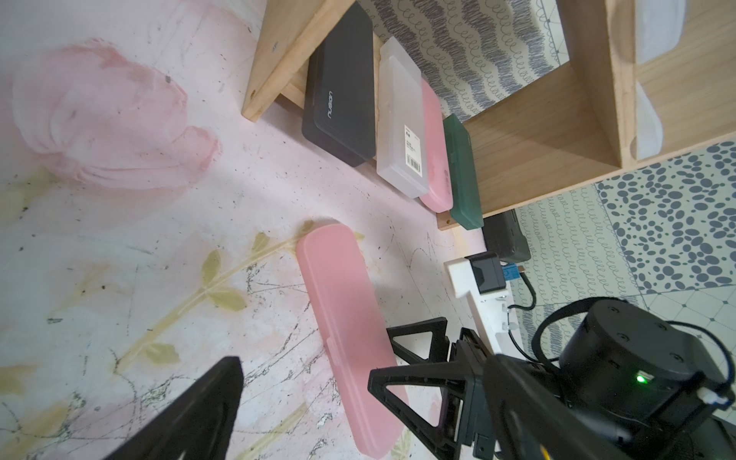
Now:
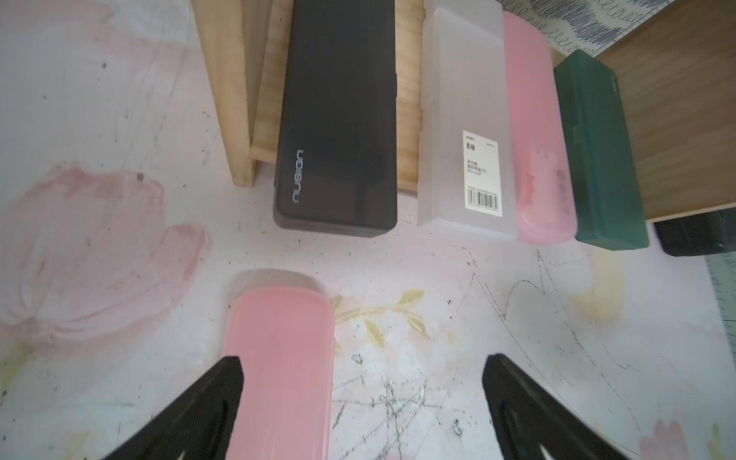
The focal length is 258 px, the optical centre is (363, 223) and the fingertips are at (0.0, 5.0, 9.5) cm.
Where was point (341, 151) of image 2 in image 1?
[350, 104]
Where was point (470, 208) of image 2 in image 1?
[408, 165]
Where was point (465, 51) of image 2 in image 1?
[405, 85]
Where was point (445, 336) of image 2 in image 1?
[376, 269]
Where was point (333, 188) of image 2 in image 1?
[346, 121]
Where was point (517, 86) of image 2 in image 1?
[427, 118]
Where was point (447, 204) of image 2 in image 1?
[397, 157]
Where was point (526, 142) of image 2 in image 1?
[431, 149]
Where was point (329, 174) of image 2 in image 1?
[345, 112]
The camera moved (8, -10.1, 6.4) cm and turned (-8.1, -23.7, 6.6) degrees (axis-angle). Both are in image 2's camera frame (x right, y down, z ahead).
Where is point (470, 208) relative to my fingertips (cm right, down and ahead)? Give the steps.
Match in image 1: (408, 165)
Lens distortion: small
Corrected for the turn = (408, 165) rotated by (8.1, 23.7, -6.6) degrees = (528, 97)
Parallax in y = 97 - 208 = -111 px
Pixels from centre = 97 - 223 = -126 px
Depth = (focal length * move down - pixels from centre * move ahead) / parallax = (258 * (-10.1) - (-126) * 6.4) / (-111) = (-2605.8 - (-806.4)) / (-111) = -1799.4 / (-111) = 16.2 cm
Right of the camera = (x - centre x) * depth / focal length = (470 - 363) * 16.2 / 258 = 6.7 cm
Down from the camera = (y - centre y) * depth / focal length = (208 - 223) * 16.2 / 258 = -0.9 cm
Offset = (right, down, depth) - fingertips = (6.7, -0.9, 16.2) - (0.0, 5.0, 9.5) = (6.7, -5.9, 6.7) cm
Between the fingers? no
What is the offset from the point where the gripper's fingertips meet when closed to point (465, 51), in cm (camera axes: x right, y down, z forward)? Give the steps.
Match in image 1: (405, 85)
Lens distortion: small, but non-square pixels can throw off triangulation
Estimated depth: about 20.6 cm
Right of the camera: about 8.2 cm
Down from the camera: about -12.9 cm
Offset = (right, down, depth) - fingertips = (8.2, -12.9, 20.6) - (0.0, 5.0, 9.5) = (8.2, -17.9, 11.1) cm
Between the fingers? no
